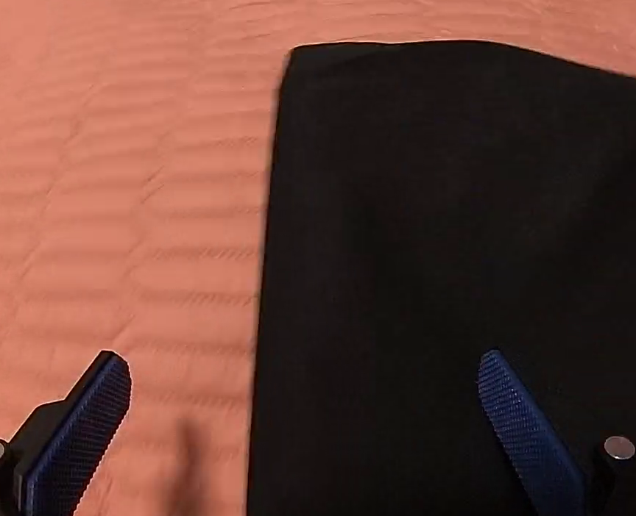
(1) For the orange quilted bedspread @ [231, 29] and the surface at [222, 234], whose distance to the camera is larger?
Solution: The orange quilted bedspread @ [231, 29] is deeper.
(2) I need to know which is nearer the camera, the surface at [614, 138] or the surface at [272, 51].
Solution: Closer: the surface at [614, 138]
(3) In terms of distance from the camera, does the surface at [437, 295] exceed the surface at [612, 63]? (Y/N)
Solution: N
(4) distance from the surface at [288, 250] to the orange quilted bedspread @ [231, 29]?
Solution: About 0.183 m apart.
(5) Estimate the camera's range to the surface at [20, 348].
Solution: 0.186 m from the camera.
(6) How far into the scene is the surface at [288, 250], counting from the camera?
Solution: 0.174 m or so.
